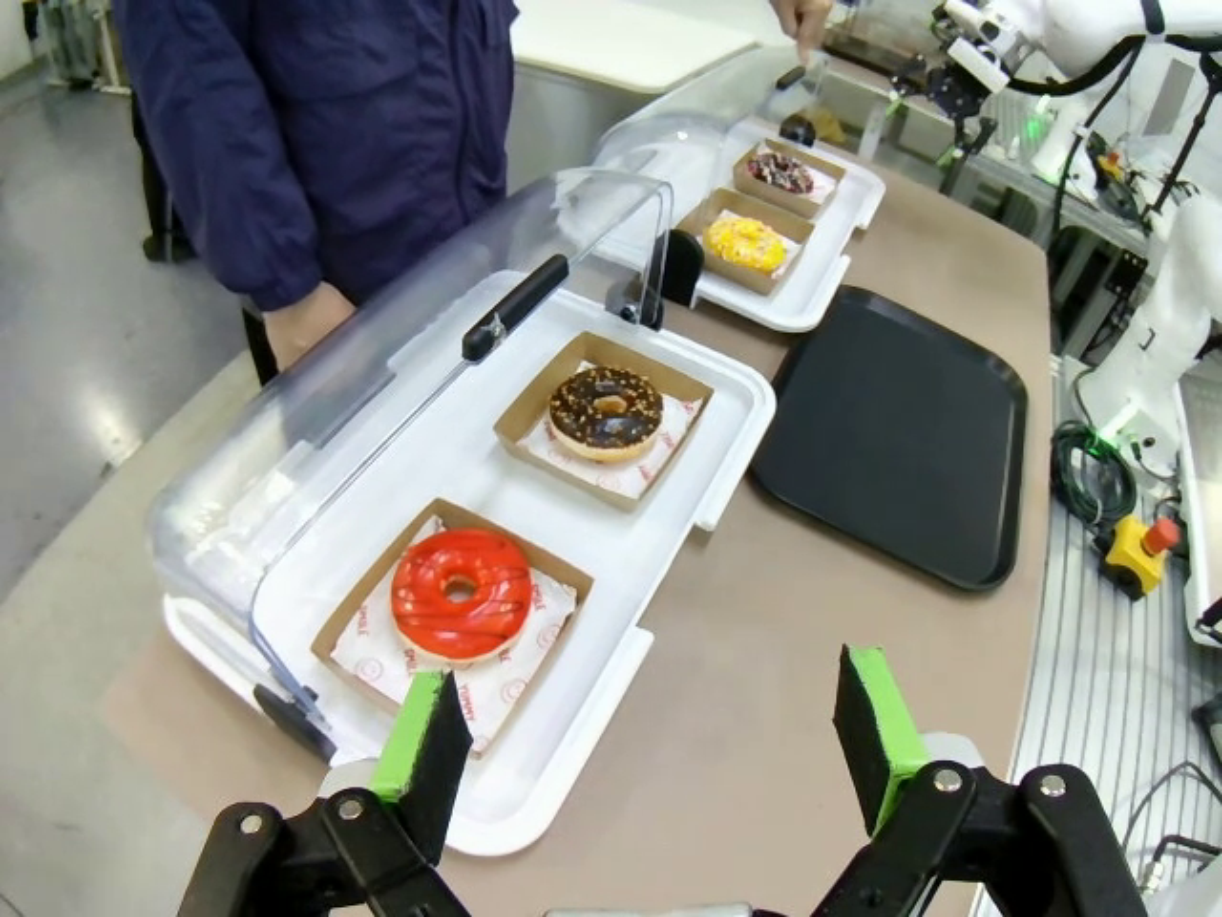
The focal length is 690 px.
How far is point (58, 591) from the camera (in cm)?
117.3
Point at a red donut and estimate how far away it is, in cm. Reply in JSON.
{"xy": [461, 587], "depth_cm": 44.7}
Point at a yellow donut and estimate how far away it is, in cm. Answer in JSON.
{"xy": [739, 239], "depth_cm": 73.3}
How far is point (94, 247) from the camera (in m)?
1.95
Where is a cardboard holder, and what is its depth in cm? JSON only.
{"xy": [587, 348], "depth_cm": 60.9}
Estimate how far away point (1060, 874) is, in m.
0.07
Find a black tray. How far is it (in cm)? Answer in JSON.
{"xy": [892, 444], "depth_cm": 62.4}
